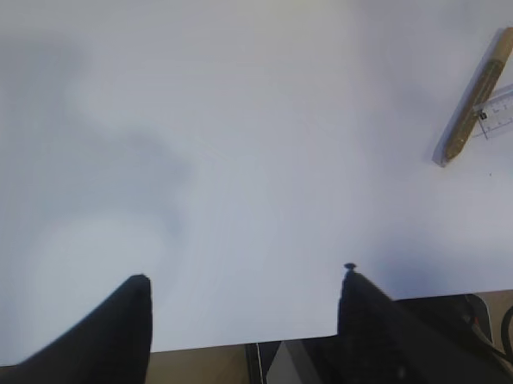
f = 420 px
Is the gold pen at pixel [473, 99] leftwards compared to the claw? Return a boolean.
False
For the gripper to line up with the gold pen at pixel [473, 99], what vertical move in the tool frame is needed?
Up: 1.8 cm
Robot, how far forward along the gripper's pointing direction is the gold pen at pixel [473, 99] from your fingertips?
About 25.9 cm
